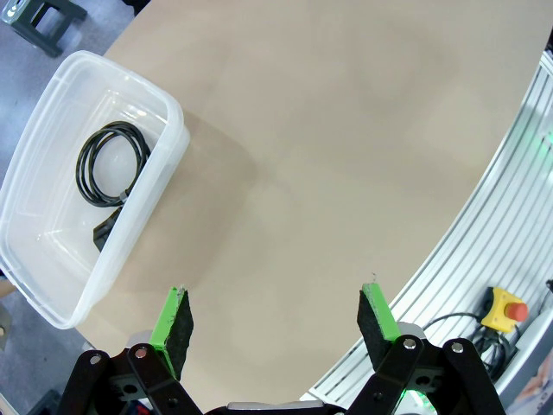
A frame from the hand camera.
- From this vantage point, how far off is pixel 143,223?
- 0.405 meters
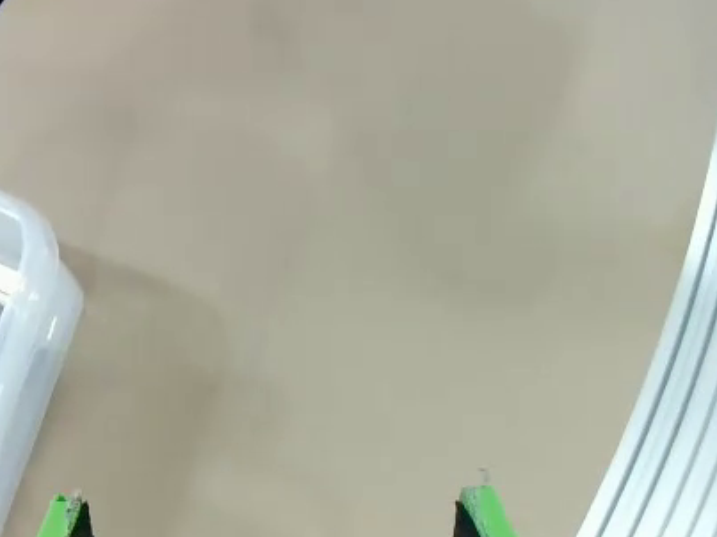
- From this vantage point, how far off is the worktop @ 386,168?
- 0.444 meters
